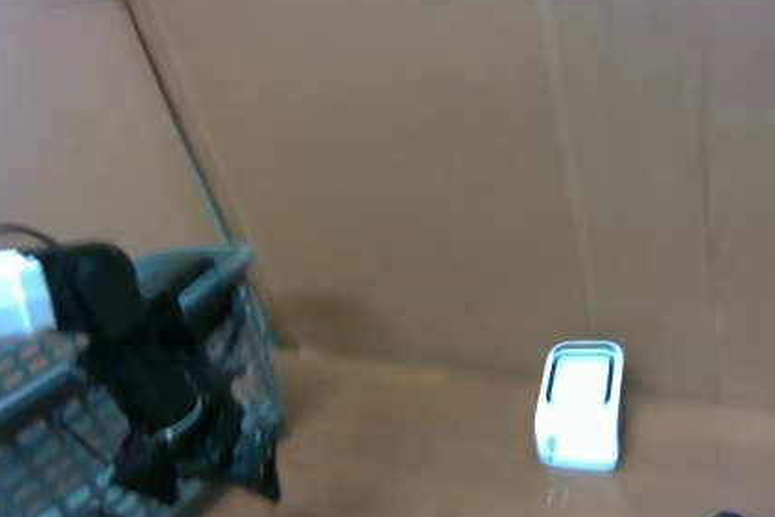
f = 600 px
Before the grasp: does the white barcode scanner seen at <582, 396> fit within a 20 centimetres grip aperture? Yes
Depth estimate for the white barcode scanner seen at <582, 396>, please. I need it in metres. ~0.663 metres
